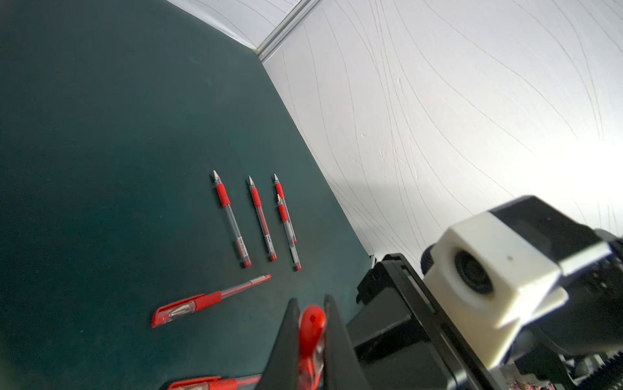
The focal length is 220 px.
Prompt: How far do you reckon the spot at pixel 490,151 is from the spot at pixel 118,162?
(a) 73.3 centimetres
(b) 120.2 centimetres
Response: a

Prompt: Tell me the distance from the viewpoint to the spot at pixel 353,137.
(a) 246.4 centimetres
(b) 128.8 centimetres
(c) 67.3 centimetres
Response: c

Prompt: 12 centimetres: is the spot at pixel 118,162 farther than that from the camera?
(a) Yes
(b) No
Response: a

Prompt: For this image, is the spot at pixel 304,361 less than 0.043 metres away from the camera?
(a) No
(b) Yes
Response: a

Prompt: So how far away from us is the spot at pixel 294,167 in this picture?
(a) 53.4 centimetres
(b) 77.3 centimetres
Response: a

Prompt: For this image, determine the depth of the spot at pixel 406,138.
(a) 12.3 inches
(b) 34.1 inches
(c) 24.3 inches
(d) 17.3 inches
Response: c

